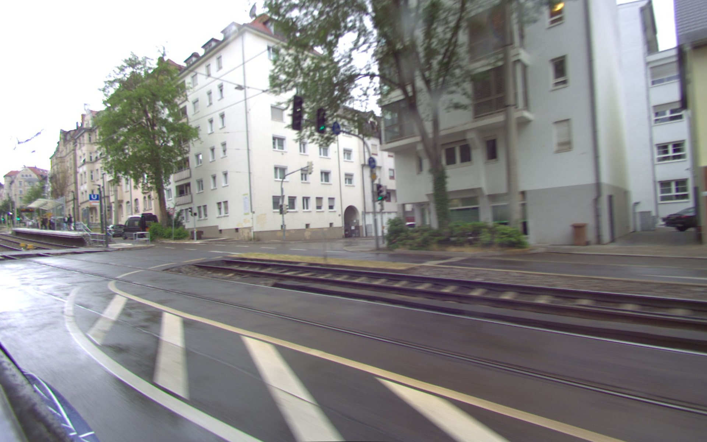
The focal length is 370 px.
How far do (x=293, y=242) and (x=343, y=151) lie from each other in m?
14.7

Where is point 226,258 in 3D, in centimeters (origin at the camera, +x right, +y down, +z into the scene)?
(-500, 155, 1514)

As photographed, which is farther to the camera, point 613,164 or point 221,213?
point 221,213

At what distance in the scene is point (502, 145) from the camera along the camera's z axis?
57.9 ft

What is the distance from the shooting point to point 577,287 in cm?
747

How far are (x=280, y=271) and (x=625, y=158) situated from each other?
70.5 ft

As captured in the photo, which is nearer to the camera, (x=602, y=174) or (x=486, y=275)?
(x=486, y=275)

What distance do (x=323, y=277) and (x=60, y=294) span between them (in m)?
6.09

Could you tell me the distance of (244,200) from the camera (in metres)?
33.0

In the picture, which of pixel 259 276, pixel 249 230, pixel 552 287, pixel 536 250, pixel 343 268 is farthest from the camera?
pixel 249 230

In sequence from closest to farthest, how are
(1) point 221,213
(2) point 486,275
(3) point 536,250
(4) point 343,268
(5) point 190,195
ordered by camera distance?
1. (2) point 486,275
2. (4) point 343,268
3. (3) point 536,250
4. (1) point 221,213
5. (5) point 190,195

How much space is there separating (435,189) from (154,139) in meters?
28.8

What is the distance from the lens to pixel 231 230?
3477cm

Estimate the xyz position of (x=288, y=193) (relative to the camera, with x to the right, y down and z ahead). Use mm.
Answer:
(-5625, -2378, 34728)

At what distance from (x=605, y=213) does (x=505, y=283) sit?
34.0ft

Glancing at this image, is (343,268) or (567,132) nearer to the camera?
(343,268)

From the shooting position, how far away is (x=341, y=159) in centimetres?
4065

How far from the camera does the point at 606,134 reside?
1639 cm

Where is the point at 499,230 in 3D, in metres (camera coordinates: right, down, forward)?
(5.81, 0.39, 14.09)

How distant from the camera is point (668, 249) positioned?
12.6 m

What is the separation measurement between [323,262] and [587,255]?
9.21 metres

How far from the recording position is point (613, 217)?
1588 centimetres

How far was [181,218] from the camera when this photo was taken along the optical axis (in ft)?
140
